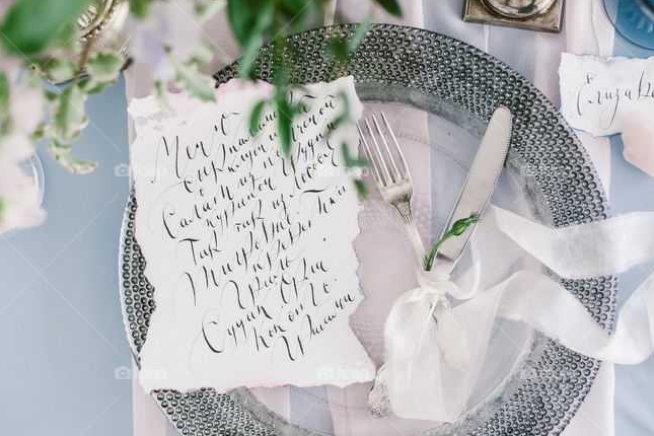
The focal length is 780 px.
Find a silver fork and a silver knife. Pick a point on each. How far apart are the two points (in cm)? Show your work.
Silver fork: pixel (390, 173), depth ≈ 51.3 cm
Silver knife: pixel (477, 185), depth ≈ 50.6 cm
Offset across the image ≈ 5.6 cm
Depth offset = 51.3 − 50.6 = 0.7 cm
Straight-line distance = √(offset across the image² + depth offset²) = √(5.6² + 0.7²) = 5.6 cm
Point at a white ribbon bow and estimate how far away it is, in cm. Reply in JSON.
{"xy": [554, 305], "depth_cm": 49.6}
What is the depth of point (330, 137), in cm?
50.8
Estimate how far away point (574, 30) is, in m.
0.525
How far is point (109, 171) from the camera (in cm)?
55.3
